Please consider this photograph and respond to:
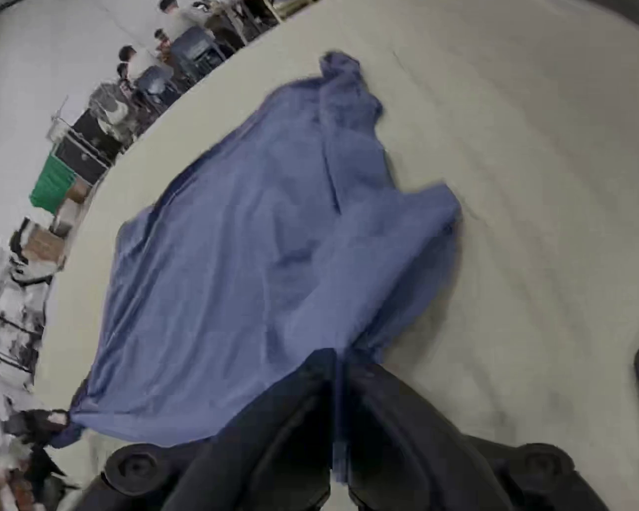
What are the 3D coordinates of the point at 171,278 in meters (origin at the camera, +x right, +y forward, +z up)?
(-0.211, 0.368, -0.034)

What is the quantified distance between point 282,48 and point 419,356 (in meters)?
0.831

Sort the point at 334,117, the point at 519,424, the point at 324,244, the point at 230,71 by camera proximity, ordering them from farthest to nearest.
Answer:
the point at 230,71, the point at 334,117, the point at 324,244, the point at 519,424

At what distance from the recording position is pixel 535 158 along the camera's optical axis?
18.4cm

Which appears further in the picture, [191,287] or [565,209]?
[191,287]

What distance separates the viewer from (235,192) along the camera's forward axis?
1.175ft

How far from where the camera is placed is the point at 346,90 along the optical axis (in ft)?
1.065

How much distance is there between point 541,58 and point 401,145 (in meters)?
0.228

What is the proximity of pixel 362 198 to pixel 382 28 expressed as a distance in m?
0.436

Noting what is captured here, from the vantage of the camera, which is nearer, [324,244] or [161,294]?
[324,244]

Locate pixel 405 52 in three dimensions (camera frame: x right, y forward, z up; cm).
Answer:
(12.9, 34.3, 31.0)

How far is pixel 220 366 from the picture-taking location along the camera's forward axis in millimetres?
257

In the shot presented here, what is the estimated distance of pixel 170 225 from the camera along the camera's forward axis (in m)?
0.434

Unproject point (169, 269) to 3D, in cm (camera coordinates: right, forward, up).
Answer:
(-22.1, 38.1, -2.2)

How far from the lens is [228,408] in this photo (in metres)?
0.225

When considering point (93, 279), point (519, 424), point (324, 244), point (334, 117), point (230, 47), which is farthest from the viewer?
point (230, 47)

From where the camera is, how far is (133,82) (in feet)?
8.313

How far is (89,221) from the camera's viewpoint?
1.050 meters

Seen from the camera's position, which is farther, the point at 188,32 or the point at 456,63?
the point at 188,32

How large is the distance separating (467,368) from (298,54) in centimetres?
69.0

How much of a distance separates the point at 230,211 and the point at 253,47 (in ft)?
3.067

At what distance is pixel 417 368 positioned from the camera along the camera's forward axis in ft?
0.579

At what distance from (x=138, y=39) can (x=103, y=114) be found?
9.532 ft
